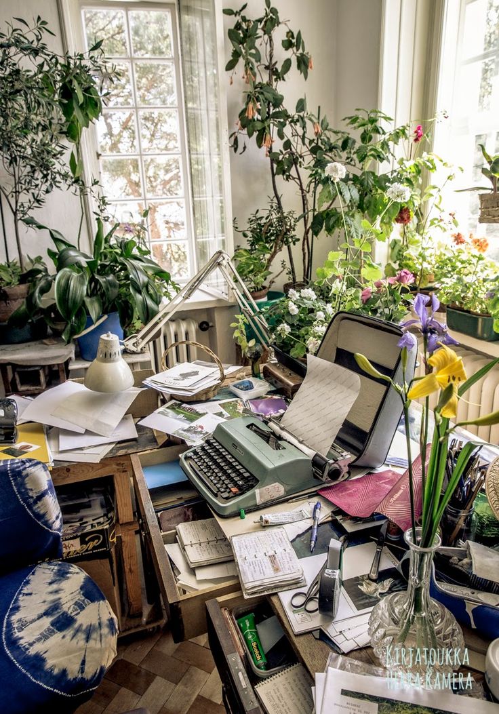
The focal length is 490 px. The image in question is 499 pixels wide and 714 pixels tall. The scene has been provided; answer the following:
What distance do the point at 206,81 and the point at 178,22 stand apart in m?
0.56

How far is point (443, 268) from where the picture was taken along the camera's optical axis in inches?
82.0

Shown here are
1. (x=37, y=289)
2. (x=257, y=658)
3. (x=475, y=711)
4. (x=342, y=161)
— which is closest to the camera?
(x=475, y=711)

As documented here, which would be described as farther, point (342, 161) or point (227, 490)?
point (342, 161)

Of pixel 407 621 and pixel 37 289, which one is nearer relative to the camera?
pixel 407 621

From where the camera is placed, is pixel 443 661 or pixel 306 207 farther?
pixel 306 207

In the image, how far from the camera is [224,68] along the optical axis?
2.54 m

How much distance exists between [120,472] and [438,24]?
228 centimetres

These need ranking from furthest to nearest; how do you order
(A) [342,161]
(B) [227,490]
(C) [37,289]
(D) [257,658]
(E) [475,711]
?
(A) [342,161], (C) [37,289], (B) [227,490], (D) [257,658], (E) [475,711]

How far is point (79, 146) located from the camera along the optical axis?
2.63m

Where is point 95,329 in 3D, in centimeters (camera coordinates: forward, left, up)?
(222, 69, 12)

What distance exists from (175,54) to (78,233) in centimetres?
121

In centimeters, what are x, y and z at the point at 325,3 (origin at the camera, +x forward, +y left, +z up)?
(286, -44, 204)

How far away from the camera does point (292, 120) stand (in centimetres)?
269

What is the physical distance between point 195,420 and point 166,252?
1919 millimetres

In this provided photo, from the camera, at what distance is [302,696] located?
775 mm

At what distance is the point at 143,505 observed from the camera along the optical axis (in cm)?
115

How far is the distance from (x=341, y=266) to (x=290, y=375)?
481 mm

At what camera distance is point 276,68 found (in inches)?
111

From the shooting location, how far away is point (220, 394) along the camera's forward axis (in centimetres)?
171

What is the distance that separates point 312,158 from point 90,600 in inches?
104

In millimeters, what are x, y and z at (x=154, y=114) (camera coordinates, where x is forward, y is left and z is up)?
(2951, 565, 1449)

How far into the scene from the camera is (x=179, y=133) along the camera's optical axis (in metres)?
3.01
